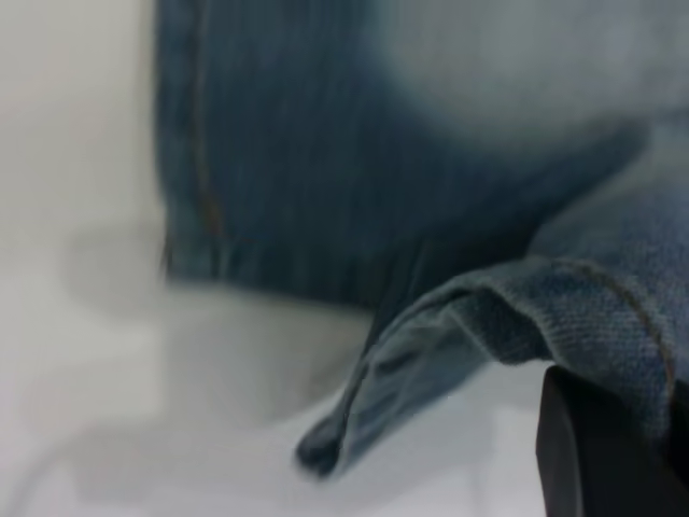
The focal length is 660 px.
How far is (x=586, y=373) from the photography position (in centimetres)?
11.4

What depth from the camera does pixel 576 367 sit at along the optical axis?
11.7 centimetres

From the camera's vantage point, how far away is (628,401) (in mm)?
109

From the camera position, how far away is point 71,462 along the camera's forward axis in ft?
0.68

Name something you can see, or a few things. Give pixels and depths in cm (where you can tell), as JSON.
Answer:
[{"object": "tabletop", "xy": [86, 377], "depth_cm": 21.2}, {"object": "pants", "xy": [408, 151]}]

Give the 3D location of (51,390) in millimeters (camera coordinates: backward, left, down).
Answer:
(-210, 95, 39)

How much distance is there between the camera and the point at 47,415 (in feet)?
0.68

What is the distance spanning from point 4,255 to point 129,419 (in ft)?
0.21

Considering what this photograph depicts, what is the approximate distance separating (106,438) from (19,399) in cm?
2.9

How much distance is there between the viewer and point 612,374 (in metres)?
0.11

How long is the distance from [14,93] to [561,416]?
0.20m

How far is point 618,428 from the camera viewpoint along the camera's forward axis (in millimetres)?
103

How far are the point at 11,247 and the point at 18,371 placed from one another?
3.9 cm

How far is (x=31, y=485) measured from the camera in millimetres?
205

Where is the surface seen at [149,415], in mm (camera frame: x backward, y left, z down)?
(-214, 65, 48)
